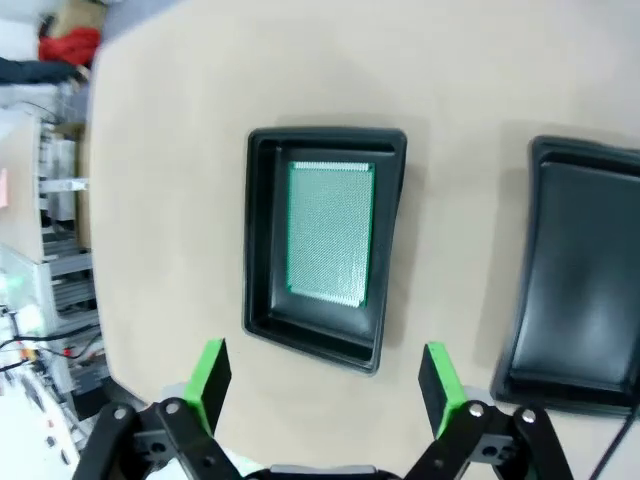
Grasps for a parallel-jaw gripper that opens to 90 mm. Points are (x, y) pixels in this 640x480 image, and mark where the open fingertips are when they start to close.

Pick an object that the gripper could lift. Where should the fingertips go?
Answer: [[375, 244], [420, 221]]

